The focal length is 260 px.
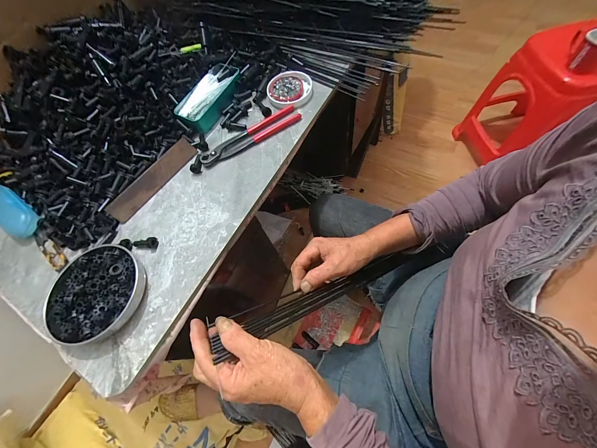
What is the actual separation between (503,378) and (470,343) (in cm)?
4.2

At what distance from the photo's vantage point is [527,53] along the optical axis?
1.03 m

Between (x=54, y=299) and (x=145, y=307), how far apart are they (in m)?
0.14

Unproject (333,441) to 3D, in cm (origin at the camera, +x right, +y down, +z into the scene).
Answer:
(3.2, 19.8, 23.6)

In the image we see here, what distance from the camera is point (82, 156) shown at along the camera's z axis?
497 mm

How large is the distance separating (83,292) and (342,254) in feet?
1.25

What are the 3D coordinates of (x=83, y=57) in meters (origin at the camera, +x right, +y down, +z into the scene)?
(-0.430, -0.331, 0.518)

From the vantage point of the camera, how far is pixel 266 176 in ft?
1.48

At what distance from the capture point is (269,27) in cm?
59.6

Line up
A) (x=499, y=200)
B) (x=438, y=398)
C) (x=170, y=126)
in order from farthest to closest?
1. (x=170, y=126)
2. (x=499, y=200)
3. (x=438, y=398)

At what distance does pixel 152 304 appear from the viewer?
38.2 cm

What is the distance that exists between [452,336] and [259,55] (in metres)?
0.64

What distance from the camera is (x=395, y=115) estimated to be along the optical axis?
1410mm

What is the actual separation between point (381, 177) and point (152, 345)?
1.26m

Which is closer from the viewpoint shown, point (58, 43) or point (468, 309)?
point (468, 309)

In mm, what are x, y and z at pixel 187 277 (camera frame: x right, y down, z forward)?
(-168, 80, 391)

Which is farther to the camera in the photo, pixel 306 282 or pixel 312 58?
pixel 312 58

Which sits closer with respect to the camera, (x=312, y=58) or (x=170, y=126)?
(x=170, y=126)

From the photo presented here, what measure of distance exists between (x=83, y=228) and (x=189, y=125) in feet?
0.86

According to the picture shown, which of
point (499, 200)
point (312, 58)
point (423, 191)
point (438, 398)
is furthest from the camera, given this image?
point (423, 191)

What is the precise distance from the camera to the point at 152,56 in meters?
0.55

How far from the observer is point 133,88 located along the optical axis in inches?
20.19

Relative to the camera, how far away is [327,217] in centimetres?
61.2
